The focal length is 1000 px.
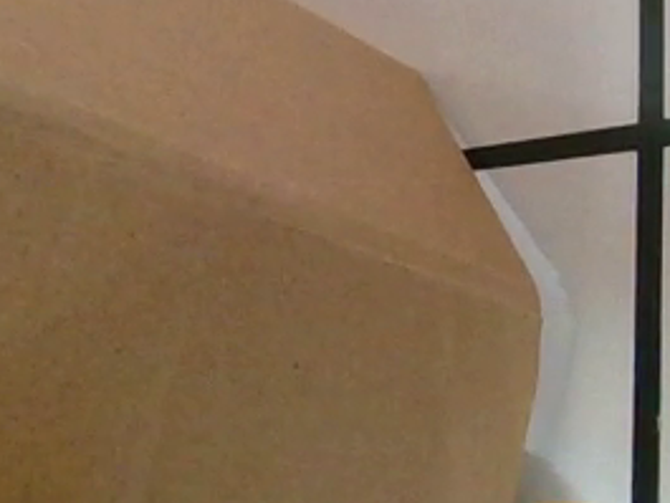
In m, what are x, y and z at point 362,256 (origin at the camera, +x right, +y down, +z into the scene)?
(0.003, 0.000, 0.112)

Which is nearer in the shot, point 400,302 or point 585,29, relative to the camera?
point 400,302

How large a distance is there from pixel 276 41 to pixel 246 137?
0.119 ft

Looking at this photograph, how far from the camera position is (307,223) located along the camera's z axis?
107mm

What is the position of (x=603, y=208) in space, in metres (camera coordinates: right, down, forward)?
(0.039, -0.006, 0.146)

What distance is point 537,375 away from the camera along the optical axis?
15.0 cm

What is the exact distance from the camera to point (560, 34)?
0.155 meters

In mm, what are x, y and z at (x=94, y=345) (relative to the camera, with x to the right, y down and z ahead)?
(-22, 8, 91)

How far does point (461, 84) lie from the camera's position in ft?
0.552

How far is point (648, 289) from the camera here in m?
0.139

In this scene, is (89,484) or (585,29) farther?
(585,29)

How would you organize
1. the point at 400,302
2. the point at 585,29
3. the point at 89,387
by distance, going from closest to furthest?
1. the point at 89,387
2. the point at 400,302
3. the point at 585,29

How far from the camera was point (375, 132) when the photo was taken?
139 mm

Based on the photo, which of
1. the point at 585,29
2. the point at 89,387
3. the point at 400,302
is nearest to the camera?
the point at 89,387

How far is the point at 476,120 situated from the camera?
0.540ft

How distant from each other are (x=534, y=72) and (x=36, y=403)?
0.100m

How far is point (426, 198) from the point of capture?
0.133 m

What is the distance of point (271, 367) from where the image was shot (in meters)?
0.106

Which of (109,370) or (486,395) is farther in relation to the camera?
(486,395)

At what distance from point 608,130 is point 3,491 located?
99 mm

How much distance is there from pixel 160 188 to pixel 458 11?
93 mm

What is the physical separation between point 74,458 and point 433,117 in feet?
0.307
